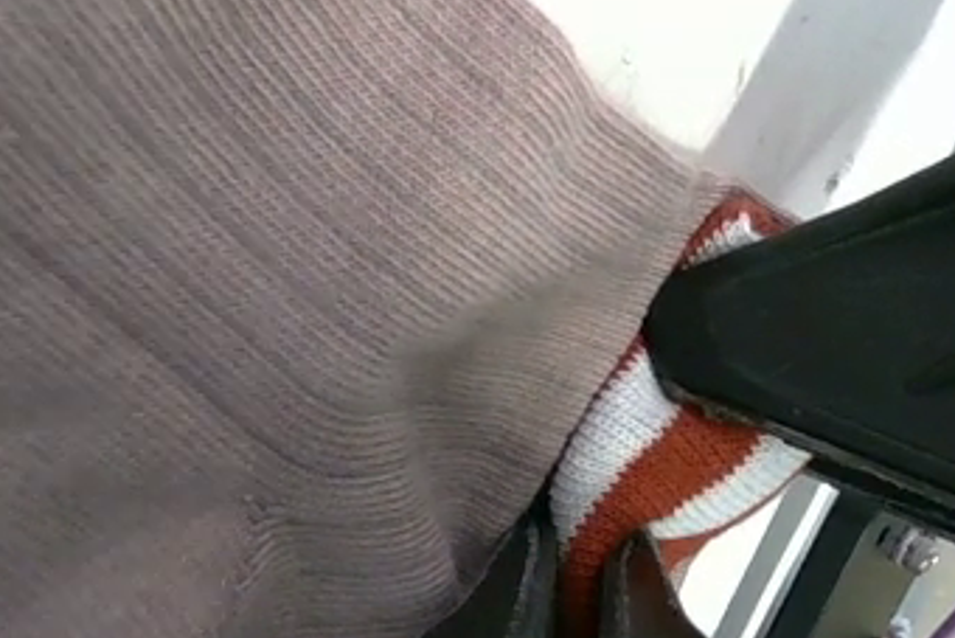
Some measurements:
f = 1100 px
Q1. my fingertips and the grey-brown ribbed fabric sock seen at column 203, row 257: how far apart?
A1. Straight-line range from the fingertips to the grey-brown ribbed fabric sock seen at column 203, row 257: 7.3 cm.

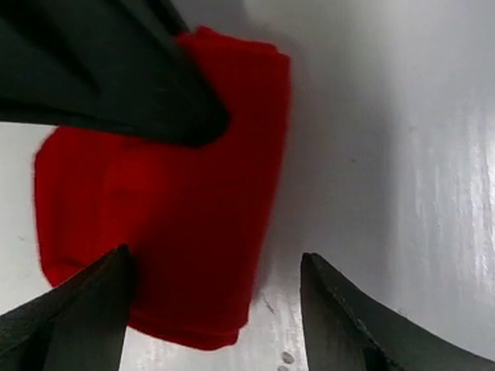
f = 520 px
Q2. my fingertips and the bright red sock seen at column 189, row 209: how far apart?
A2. Straight-line range from the fingertips to the bright red sock seen at column 189, row 209: 1.7 cm.

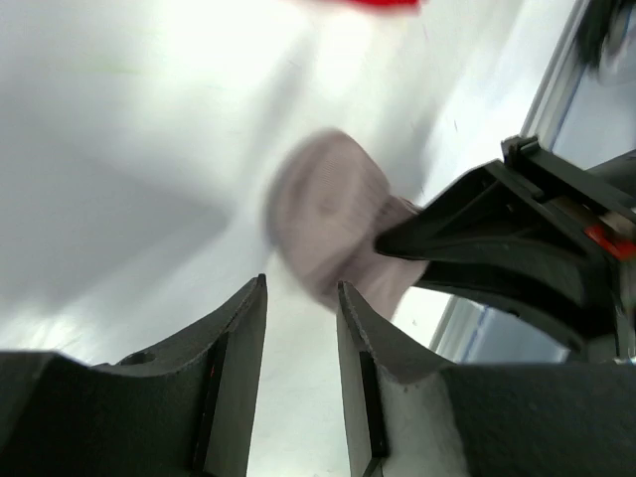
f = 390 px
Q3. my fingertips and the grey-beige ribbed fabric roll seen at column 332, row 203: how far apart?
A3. Straight-line range from the fingertips to the grey-beige ribbed fabric roll seen at column 332, row 203: 8.7 cm.

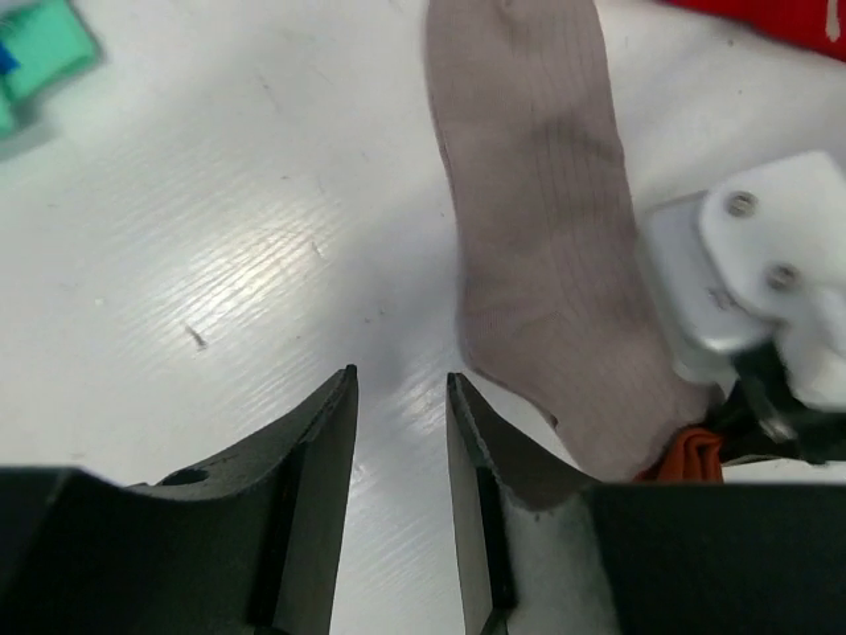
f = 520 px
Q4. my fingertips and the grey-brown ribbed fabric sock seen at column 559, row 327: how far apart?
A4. Straight-line range from the fingertips to the grey-brown ribbed fabric sock seen at column 559, row 327: 11.5 cm.

